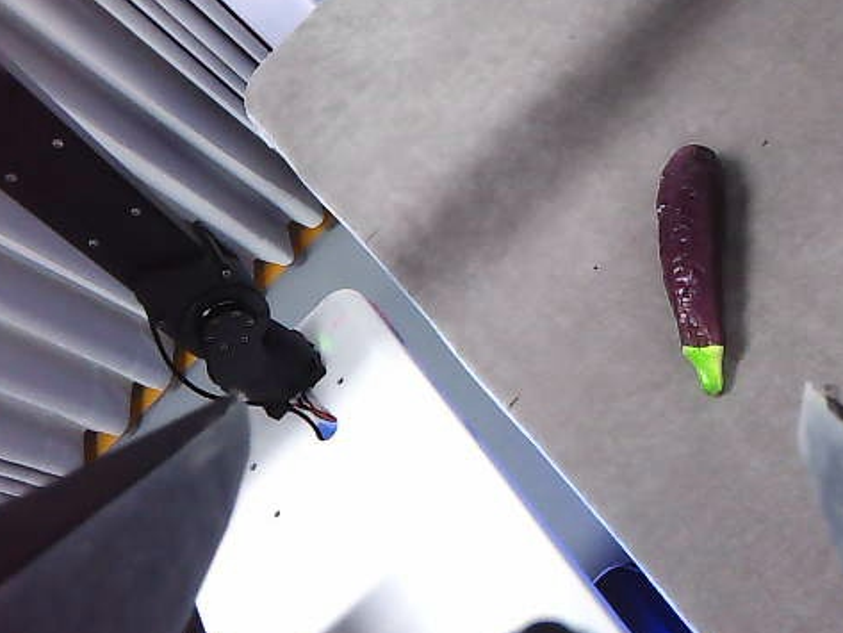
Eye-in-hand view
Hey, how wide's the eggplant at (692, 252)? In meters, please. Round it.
~0.04 m
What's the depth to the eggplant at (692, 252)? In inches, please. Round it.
~19 in
